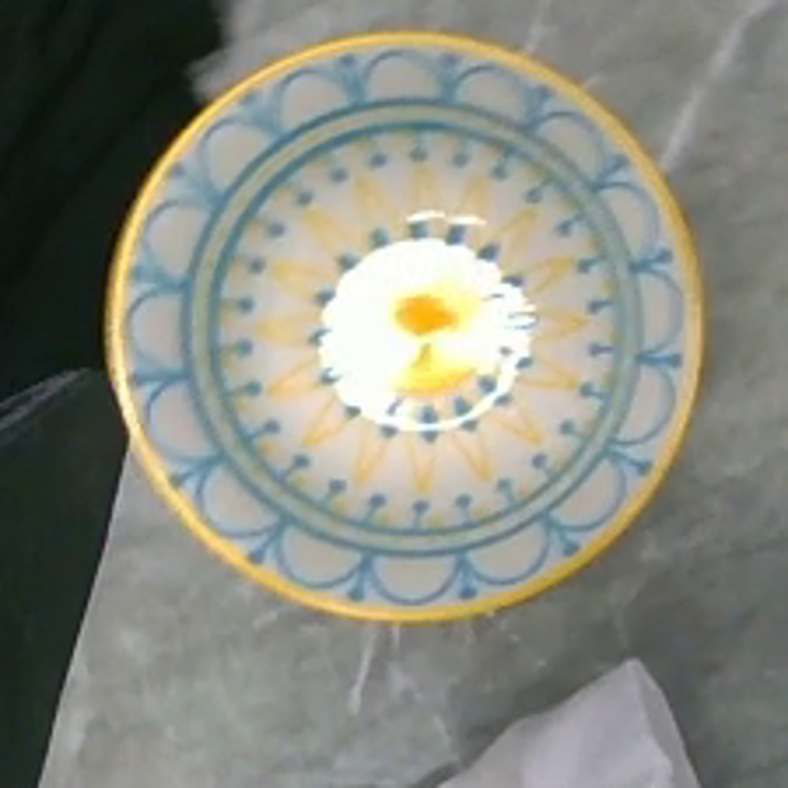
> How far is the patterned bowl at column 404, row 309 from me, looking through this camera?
32.9 cm.
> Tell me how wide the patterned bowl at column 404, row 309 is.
12.2 cm.
